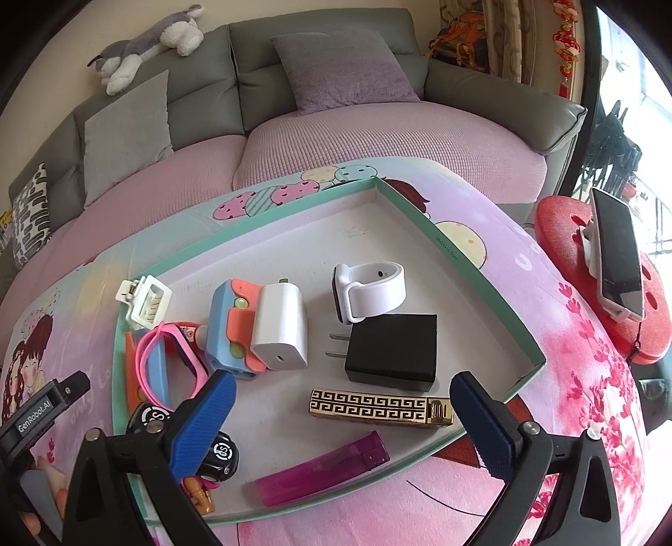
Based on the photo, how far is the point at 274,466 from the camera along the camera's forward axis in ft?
0.421

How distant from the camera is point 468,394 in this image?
88 millimetres

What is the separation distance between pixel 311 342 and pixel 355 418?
0.065 meters

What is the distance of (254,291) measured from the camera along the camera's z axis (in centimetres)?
18.3

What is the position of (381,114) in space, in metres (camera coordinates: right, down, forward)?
(0.102, -0.450, 0.516)

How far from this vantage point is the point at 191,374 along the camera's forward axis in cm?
16.8

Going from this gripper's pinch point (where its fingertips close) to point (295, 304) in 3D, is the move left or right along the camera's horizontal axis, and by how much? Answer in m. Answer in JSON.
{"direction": "left", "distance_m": 0.028}

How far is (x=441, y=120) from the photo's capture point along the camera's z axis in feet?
1.618

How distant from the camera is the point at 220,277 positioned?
225mm

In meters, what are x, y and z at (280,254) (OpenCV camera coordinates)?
(-0.056, -0.039, 0.232)

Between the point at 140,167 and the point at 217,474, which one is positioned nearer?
the point at 217,474

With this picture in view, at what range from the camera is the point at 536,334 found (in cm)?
15.3

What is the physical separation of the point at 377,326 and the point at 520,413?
4.46 inches

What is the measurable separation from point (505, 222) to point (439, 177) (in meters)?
0.112

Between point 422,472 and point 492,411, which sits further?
point 422,472

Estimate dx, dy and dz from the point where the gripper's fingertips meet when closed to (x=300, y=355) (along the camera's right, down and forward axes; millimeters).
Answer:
(-24, -3, 17)

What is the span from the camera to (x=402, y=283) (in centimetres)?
15.7

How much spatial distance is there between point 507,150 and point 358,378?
0.634m

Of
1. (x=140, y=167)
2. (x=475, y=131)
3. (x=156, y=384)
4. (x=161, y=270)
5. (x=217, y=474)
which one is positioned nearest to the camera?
(x=217, y=474)

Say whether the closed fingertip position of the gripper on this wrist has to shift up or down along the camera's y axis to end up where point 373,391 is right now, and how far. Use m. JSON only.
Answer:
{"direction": "down", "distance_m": 0.022}

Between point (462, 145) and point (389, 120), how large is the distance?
177 millimetres

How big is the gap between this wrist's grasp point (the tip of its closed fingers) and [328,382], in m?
0.035

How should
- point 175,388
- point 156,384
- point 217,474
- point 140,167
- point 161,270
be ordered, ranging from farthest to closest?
point 140,167
point 161,270
point 175,388
point 156,384
point 217,474

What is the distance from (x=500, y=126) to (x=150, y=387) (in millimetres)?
887

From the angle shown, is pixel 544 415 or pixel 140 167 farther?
pixel 140 167

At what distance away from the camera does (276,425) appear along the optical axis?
0.144 metres

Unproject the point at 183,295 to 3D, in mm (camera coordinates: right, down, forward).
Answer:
(-152, -2, 218)
